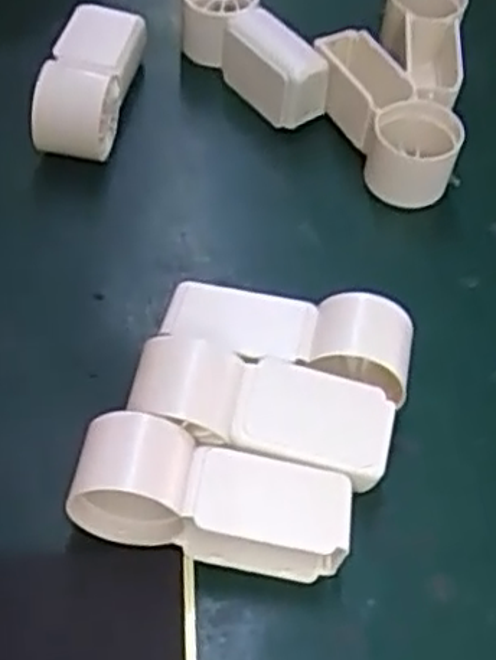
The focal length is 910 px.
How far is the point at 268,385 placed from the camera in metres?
0.32

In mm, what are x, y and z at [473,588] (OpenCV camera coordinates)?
(78, 90, 314)

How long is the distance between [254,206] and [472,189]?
0.11 meters

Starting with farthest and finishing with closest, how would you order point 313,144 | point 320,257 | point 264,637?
point 313,144, point 320,257, point 264,637

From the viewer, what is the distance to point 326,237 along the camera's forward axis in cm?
41.2

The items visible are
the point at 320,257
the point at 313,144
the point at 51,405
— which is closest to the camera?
the point at 51,405

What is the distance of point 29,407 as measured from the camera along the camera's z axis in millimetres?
337

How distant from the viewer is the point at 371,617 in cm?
30.6

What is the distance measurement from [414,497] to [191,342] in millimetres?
101

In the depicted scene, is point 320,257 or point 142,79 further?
point 142,79

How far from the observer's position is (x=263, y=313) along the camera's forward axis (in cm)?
33.8

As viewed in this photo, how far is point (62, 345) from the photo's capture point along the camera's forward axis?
1.144 feet

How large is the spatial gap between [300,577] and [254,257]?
0.14 m

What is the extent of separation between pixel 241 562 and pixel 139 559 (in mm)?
35

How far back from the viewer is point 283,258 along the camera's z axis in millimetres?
395

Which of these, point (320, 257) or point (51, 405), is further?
point (320, 257)

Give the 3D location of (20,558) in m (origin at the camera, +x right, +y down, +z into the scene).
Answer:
(-0.076, 0.077, 0.301)

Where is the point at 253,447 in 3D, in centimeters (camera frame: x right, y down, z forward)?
(0.2, 4.0, 31.1)

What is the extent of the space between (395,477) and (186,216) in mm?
149

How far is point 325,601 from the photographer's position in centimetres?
30.9

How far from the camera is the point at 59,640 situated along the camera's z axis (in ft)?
1.00

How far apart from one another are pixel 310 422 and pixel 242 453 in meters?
0.03

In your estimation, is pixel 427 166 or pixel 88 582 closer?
pixel 88 582
